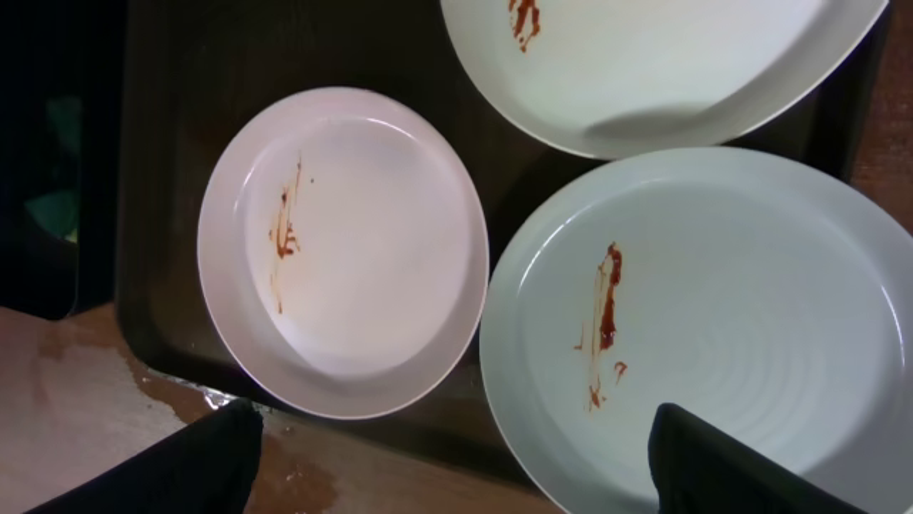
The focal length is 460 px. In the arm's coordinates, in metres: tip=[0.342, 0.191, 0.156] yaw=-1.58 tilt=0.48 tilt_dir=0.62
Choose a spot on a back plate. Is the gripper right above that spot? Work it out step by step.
Back plate: at (656, 72)
Where the gripper would land: (540, 308)
Offset right in the image: about 0.054 m
Offset up in the image: about 0.117 m
Image right, in the arm's axes = (cos(yaw), sin(yaw)) = (cos(-1.58), sin(-1.58)) = (-0.009, -1.000)
Image up, in the arm's axes = (-sin(yaw), cos(yaw)) = (1.000, -0.009)
Move = offset right * image right + offset up * image up = 0.054 * (-0.009, -1.000) + 0.117 * (1.000, -0.009) = (0.117, -0.055) m
New position = tip + move = (0.342, 0.191) + (0.117, -0.055) = (0.459, 0.136) m
Distance to move = sqrt(0.117^2 + (-0.055)^2) = 0.129 m
Lined up (within 0.02 m)? 0.129 >= 0.02, so no
